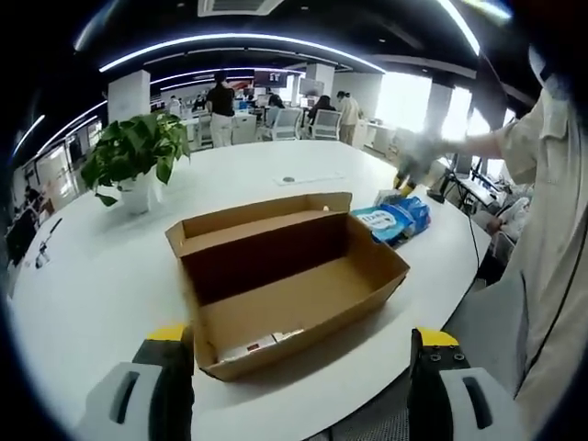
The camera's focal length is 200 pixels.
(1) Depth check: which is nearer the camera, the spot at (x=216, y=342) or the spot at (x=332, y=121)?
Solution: The spot at (x=216, y=342) is closer.
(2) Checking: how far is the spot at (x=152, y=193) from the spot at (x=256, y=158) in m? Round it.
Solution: 0.48m or so.
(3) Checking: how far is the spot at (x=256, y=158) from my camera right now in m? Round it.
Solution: 0.79m, roughly.
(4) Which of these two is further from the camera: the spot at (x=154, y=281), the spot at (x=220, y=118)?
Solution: It would be the spot at (x=220, y=118).
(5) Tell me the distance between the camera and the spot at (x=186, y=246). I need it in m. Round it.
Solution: Somewhere near 0.27m.
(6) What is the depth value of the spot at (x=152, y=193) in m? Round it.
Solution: Close to 0.43m.
